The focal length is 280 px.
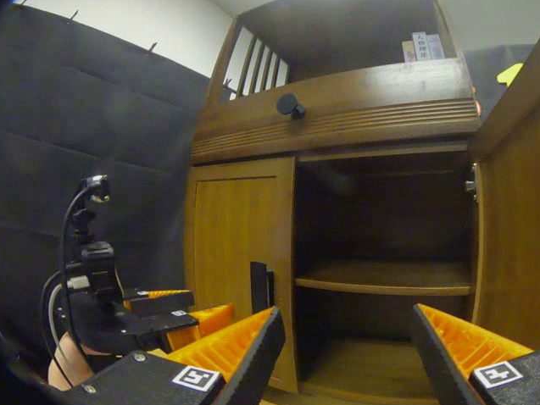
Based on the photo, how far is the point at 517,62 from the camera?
2.043 ft

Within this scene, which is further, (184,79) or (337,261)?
(184,79)

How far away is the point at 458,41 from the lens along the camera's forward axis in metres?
0.302

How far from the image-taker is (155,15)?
127.4cm

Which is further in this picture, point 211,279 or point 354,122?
point 211,279

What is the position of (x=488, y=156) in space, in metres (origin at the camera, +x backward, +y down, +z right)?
(-0.213, -0.054, 0.225)

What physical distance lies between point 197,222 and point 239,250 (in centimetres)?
13.2

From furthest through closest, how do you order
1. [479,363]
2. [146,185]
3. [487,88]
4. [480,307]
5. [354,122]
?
[146,185] > [487,88] > [354,122] > [480,307] > [479,363]

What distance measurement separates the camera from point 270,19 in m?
0.700

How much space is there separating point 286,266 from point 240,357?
32.6cm

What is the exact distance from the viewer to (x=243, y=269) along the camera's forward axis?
47.8cm

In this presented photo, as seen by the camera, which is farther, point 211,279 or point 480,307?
point 211,279

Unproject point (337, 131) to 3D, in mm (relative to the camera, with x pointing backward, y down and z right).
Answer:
(-386, -121, 99)

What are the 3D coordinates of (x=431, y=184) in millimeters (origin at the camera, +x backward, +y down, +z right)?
(-569, -48, 387)

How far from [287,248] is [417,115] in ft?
0.985

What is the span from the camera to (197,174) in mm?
573

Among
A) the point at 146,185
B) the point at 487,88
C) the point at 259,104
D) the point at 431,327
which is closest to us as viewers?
the point at 431,327

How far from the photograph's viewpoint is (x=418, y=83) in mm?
320

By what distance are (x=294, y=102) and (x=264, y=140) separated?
9.3 centimetres

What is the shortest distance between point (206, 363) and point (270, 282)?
35.0cm

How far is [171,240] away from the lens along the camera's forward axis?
1301 mm

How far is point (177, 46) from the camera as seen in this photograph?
55.63 inches

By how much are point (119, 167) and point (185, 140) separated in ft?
1.324
